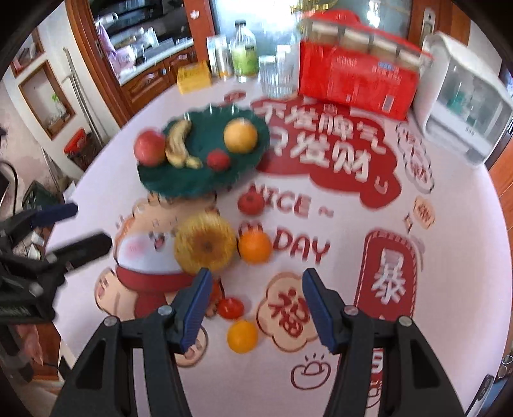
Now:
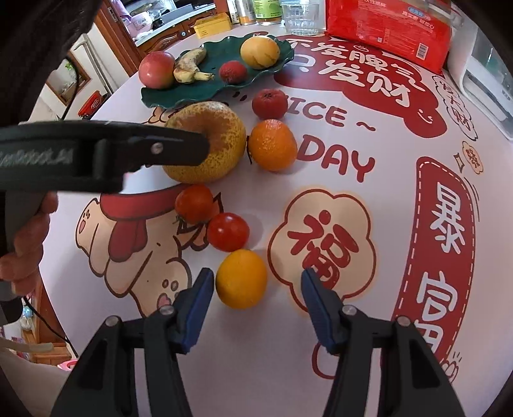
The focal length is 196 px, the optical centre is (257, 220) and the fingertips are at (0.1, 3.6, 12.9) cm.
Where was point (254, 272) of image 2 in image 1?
[250, 329]
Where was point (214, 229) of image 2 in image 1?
[222, 307]
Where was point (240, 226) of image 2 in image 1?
[238, 304]
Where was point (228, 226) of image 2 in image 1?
[231, 307]
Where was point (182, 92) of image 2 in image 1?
[175, 175]
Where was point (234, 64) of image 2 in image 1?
[219, 155]
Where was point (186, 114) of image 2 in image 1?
[194, 231]
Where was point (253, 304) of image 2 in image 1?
[251, 350]
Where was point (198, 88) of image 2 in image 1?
[189, 174]
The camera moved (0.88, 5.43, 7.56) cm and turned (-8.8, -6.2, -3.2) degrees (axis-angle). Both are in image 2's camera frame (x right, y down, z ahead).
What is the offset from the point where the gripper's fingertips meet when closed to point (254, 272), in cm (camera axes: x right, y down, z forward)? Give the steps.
Match in image 1: (250, 329)
Lens distortion: too large to triangulate
Depth ≈ 11.3 cm
Right of the camera = (x - centre x) × depth / focal length = (254 - 257) × 11.3 / 196 = -0.2 cm
Down from the camera = (y - centre y) × depth / focal length = (272 - 220) × 11.3 / 196 = 3.0 cm
From the fingertips = (right, down, depth) - fingertips = (-0.2, 3.0, 11.3) - (0.1, 3.6, 12.9) = (-0.3, -0.6, -1.6) cm
Is that point where the fingertips would close? maybe
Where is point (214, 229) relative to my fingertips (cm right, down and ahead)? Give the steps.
Match in image 1: (222, 307)
Lens distortion: too large to triangulate
Depth ≈ 12.8 cm
Right of the camera = (x - centre x) × depth / focal length = (214 - 257) × 12.8 / 196 = -2.8 cm
Down from the camera = (y - centre y) × depth / focal length = (229 - 220) × 12.8 / 196 = 0.6 cm
From the fingertips = (right, down, depth) - fingertips = (-2.8, 0.6, 12.8) - (0.1, 3.6, 12.9) = (-2.9, -3.0, -0.1) cm
Is that point where the fingertips would close? no
